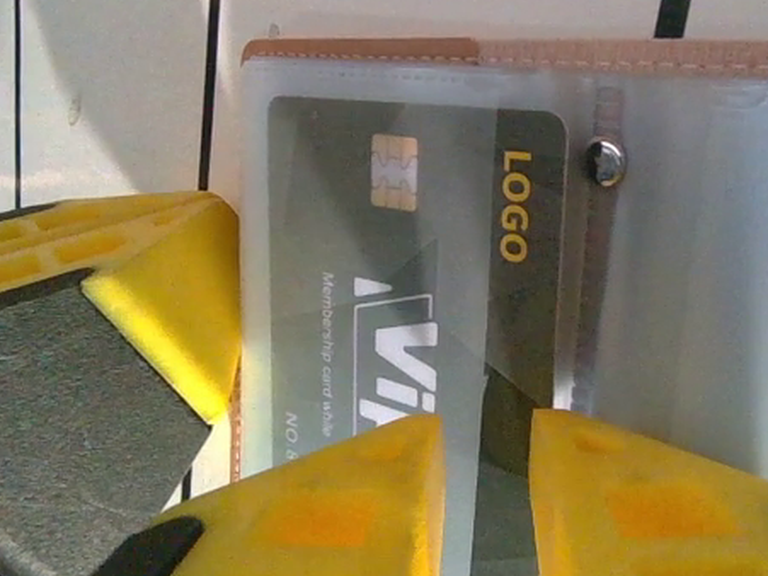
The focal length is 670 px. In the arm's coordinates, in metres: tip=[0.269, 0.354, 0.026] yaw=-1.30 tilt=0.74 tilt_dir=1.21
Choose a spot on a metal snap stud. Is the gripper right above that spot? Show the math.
Metal snap stud: at (608, 164)
Where the gripper would land: (500, 440)
Offset right in the picture ~ 0.016 m
Offset up in the picture ~ 0.039 m
Picture right, in the arm's axes = (cos(yaw), sin(yaw)) = (cos(-1.30), sin(-1.30)) = (0.267, -0.964)
Picture up, in the arm's axes = (-sin(yaw), cos(yaw)) = (0.964, 0.267)
Move = offset right * picture right + offset up * picture up = 0.016 * (0.267, -0.964) + 0.039 * (0.964, 0.267) = (0.042, -0.005) m
Goal = tip + move = (0.269, 0.354) + (0.042, -0.005) = (0.311, 0.349) m
Distance to move = sqrt(0.042**2 + (-0.005)**2) = 0.042 m
Lined up (within 0.02 m)? 0.042 >= 0.02, so no
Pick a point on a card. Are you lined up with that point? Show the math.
Card: at (424, 246)
Where the gripper would land: (500, 440)
Offset right in the picture ~ -0.011 m
Offset up in the picture ~ 0.027 m
Picture right, in the arm's axes = (cos(yaw), sin(yaw)) = (cos(-1.30), sin(-1.30)) = (0.267, -0.964)
Picture up, in the arm's axes = (-sin(yaw), cos(yaw)) = (0.964, 0.267)
Move = offset right * picture right + offset up * picture up = -0.011 * (0.267, -0.964) + 0.027 * (0.964, 0.267) = (0.023, 0.018) m
Goal = tip + move = (0.269, 0.354) + (0.023, 0.018) = (0.292, 0.372) m
Distance to move = sqrt(0.023**2 + 0.018**2) = 0.029 m
Lined up (within 0.02 m)? 0.029 >= 0.02, so no
